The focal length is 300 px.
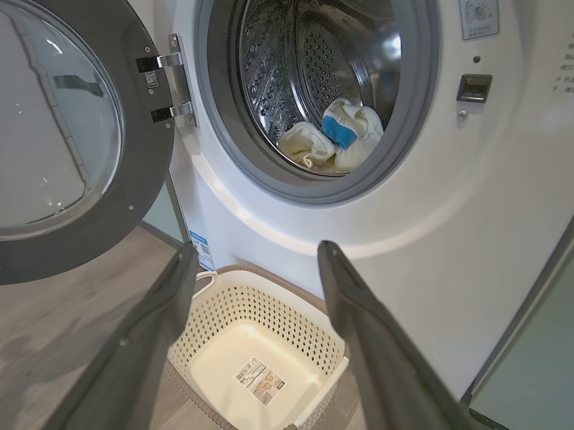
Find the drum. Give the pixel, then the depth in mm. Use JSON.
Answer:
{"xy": [296, 59], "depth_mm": 635}

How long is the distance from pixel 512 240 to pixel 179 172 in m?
0.520

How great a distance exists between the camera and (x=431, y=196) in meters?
0.308

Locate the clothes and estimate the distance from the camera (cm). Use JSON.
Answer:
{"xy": [338, 140], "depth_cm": 52.3}

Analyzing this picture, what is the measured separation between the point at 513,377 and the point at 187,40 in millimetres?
588

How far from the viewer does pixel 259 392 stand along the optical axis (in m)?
0.494

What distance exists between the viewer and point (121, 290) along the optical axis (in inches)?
28.91

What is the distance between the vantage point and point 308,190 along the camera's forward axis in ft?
1.353

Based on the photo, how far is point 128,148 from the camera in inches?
16.49

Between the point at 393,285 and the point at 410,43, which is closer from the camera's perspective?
the point at 410,43

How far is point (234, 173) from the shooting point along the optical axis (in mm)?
488

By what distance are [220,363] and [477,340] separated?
0.419 metres

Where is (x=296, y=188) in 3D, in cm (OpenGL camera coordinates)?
(1.2, 3.8, -42.5)

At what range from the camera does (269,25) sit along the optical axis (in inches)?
22.25

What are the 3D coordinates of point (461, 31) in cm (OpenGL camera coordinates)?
(13.4, 14.1, -22.9)

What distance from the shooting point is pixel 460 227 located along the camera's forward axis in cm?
29.2

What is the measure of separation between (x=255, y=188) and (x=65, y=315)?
61.8 cm

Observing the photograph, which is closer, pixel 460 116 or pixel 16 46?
pixel 460 116

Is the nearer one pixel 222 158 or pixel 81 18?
pixel 81 18
